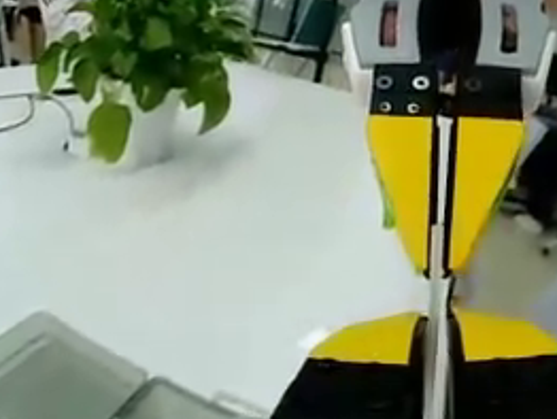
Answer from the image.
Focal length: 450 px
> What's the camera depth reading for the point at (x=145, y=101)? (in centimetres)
62.9 cm.
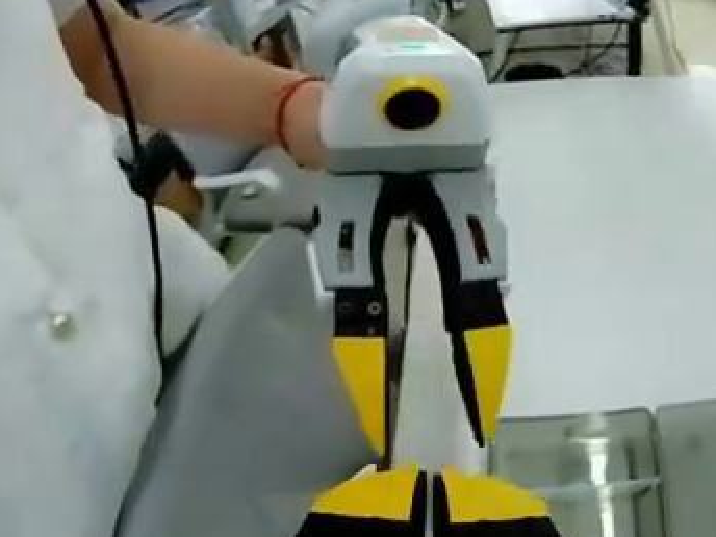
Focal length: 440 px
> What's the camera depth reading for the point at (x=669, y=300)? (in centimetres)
33.2 cm.
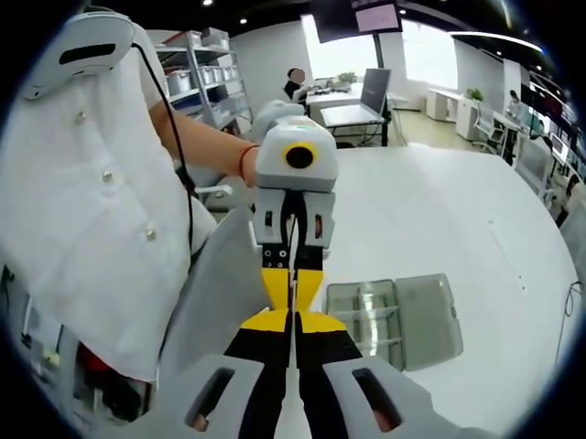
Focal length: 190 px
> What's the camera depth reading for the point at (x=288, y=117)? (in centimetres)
16.1 cm.
